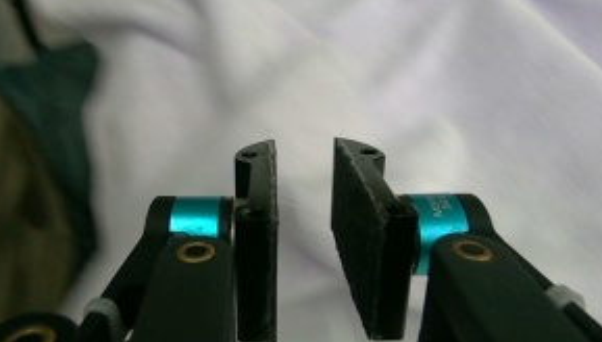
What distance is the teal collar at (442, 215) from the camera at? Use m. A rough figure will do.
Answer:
Depth: 0.08 m.
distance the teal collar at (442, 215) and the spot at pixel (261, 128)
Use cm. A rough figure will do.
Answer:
approx 15 cm
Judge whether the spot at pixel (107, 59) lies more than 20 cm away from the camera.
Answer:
yep
